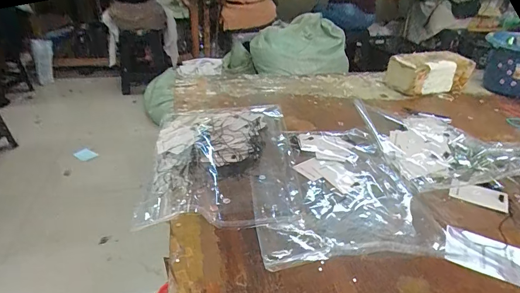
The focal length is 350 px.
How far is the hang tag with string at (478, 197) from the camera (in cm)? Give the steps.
Edge pixels: (449, 188), (508, 205)
True size ≈ 9.7 cm
Size in the image = √((508 − 449)² + (205 − 188)²) = 61 px
Depth = focal length × true size / size in the image = 350 × 9.7 / 61 = 55.7 cm
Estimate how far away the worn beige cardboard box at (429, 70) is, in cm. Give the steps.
Edge pixels: (384, 77), (474, 69)
True size ≈ 23.8 cm
Size in the image = √((474 − 384)² + (77 − 69)²) = 90 px
Depth = focal length × true size / size in the image = 350 × 23.8 / 90 = 92.6 cm
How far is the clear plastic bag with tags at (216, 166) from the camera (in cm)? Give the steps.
Edge pixels: (134, 212), (300, 212)
True size ≈ 28.1 cm
Size in the image = 300 − 134 = 166 px
Depth = focal length × true size / size in the image = 350 × 28.1 / 166 = 59.2 cm
